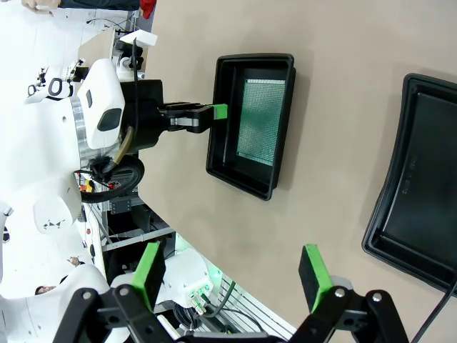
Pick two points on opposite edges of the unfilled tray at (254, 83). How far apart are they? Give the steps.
Physical span ≈ 19.1 cm
Edges: (242, 189), (258, 54)
Span in pixels = √((258 − 242)² + (189 − 54)²) = 136 px
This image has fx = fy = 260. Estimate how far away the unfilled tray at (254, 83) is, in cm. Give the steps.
Distance = focal length × physical span / span in pixels = 260 × 19.1 / 136 = 36.5 cm
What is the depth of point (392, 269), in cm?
24.5
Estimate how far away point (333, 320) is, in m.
0.073
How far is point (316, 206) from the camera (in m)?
0.315
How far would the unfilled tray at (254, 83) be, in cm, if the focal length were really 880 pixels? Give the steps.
Distance = focal length × physical span / span in pixels = 880 × 19.1 / 136 = 123.6 cm
